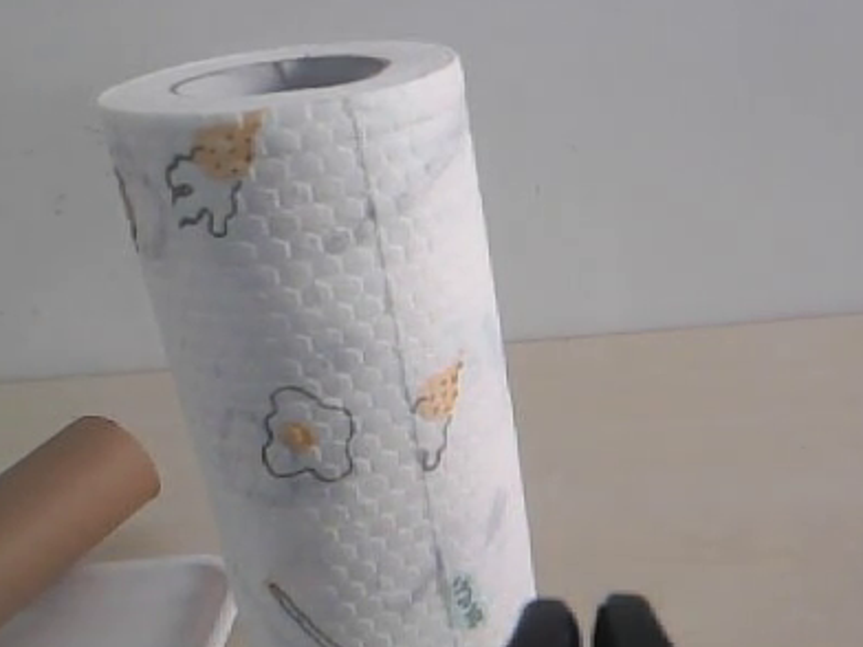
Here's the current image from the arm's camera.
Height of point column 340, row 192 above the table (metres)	0.226
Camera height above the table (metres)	0.285
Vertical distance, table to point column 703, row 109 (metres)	0.143
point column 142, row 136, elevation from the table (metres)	0.240
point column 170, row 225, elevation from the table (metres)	0.221
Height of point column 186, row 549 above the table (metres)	0.000
